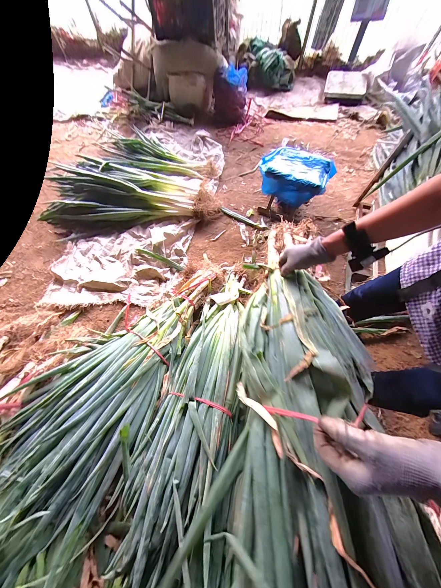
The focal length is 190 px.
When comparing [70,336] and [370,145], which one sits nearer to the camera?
[70,336]

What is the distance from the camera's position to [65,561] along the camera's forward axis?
1.586 ft

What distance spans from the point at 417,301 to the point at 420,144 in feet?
2.550

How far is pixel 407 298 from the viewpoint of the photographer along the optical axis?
479mm

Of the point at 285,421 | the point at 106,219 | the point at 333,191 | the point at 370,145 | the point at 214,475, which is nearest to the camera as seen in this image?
the point at 285,421

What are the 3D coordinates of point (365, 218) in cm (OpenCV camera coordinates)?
(28.2, -14.8, 37.9)

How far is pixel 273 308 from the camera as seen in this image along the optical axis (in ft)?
1.649

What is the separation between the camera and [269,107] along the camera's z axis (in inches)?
82.92

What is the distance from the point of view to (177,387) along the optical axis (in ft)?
2.088

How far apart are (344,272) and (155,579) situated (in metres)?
1.279

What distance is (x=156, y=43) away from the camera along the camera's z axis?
1.532 meters

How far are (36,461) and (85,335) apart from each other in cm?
47.2

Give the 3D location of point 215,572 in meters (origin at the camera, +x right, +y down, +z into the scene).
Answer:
(-0.012, 0.645, 0.451)

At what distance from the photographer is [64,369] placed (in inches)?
29.16

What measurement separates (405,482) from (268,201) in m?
1.405

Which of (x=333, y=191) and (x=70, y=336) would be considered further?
(x=333, y=191)

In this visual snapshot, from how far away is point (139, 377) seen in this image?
0.676 metres

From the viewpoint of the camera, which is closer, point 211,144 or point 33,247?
point 33,247

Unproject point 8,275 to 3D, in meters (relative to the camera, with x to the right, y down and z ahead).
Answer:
(-1.221, -0.107, 1.121)

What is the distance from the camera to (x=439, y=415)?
0.255 m

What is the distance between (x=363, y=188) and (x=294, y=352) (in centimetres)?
155.1

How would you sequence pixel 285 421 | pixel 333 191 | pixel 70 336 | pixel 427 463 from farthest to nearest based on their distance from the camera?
pixel 333 191
pixel 70 336
pixel 285 421
pixel 427 463

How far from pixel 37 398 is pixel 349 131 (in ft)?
8.779
